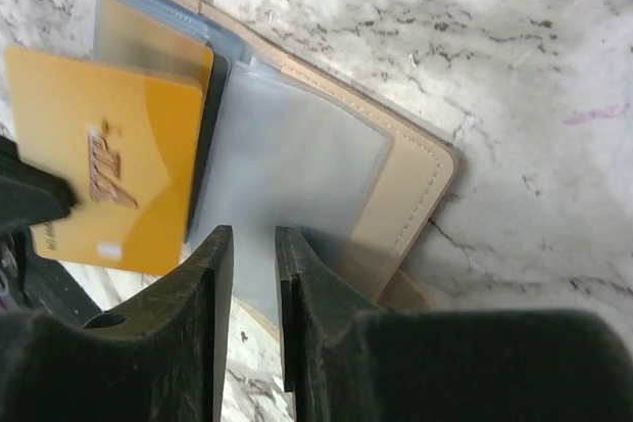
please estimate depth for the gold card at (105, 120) It's about 12.8 cm away.
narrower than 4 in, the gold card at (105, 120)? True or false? true
